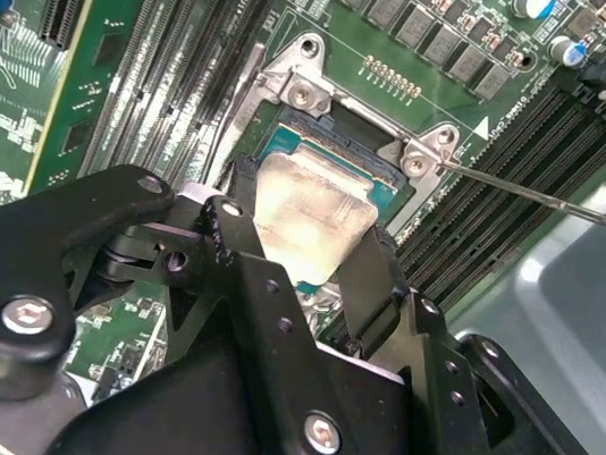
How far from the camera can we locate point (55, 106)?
4.51 inches

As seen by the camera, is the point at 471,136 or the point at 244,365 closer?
the point at 244,365

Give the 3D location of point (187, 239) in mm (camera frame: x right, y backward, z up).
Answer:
(-26, -102, -3)

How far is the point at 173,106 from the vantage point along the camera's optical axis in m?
0.147

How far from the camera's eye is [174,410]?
6.0cm

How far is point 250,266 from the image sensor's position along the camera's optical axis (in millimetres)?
89

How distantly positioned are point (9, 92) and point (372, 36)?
0.119m

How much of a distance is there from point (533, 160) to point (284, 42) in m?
0.096

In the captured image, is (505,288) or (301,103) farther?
(505,288)

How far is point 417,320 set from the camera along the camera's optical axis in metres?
0.112

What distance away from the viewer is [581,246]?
0.570 feet

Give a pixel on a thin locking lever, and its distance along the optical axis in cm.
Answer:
(552, 201), 11.6 cm

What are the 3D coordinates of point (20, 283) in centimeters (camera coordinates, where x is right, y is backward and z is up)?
(-4.0, -6.1, -0.8)

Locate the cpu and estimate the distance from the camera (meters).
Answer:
[309,212], 0.147 meters

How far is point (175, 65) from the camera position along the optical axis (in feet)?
0.461

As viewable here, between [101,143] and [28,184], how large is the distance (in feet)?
0.105

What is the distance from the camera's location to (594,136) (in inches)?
6.26

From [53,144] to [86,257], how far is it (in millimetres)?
59
